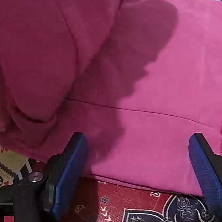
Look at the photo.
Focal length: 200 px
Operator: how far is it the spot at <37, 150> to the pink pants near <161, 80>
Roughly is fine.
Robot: It's about 4 in.
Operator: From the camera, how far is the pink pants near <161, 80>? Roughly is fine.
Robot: Its depth is about 6 in.
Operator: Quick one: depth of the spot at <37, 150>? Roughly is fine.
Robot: About 5 in.
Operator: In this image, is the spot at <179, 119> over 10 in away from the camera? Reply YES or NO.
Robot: NO
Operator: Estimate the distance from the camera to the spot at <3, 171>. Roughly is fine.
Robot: Roughly 5 in.
